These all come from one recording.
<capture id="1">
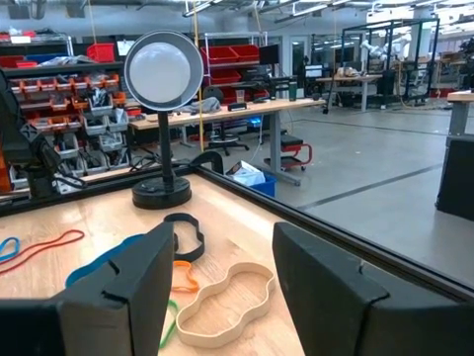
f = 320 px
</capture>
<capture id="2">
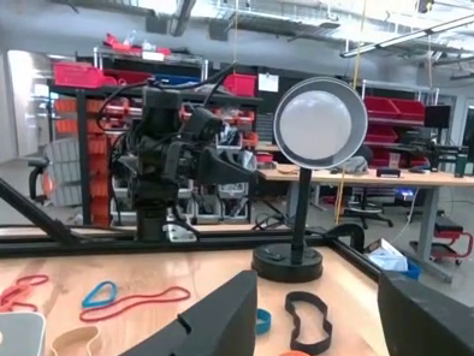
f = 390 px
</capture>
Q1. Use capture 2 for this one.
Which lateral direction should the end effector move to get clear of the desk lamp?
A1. left

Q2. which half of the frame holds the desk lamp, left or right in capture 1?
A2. left

